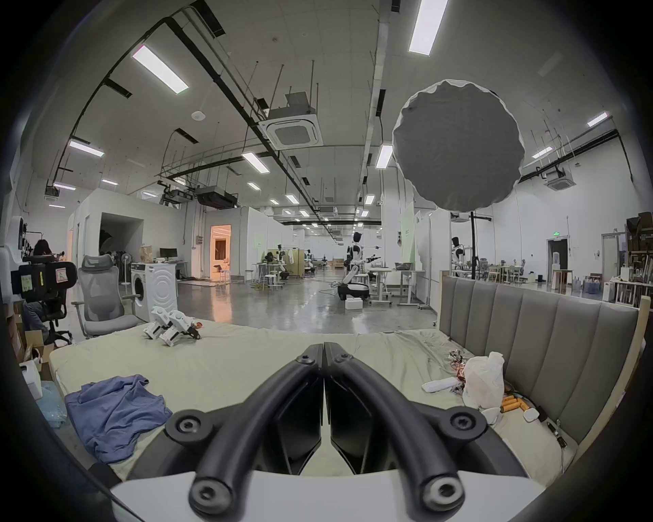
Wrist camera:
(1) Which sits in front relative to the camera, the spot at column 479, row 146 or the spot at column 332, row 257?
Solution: Of the spot at column 479, row 146 and the spot at column 332, row 257, the shallower in depth is the spot at column 479, row 146.
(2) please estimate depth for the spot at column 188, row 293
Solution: The spot at column 188, row 293 lies at roughly 4.44 m from the camera.
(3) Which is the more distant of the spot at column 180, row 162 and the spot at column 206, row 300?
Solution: Of the spot at column 180, row 162 and the spot at column 206, row 300, the more distant from the viewpoint is the spot at column 180, row 162.
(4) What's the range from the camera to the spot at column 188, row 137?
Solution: The camera sees the spot at column 188, row 137 at a depth of 4.71 m.
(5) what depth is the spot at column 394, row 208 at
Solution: Relative to the camera, the spot at column 394, row 208 sits at a depth of 5.96 m.
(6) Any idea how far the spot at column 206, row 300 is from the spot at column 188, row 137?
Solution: The distance separating the spot at column 206, row 300 and the spot at column 188, row 137 is roughly 5.77 m.
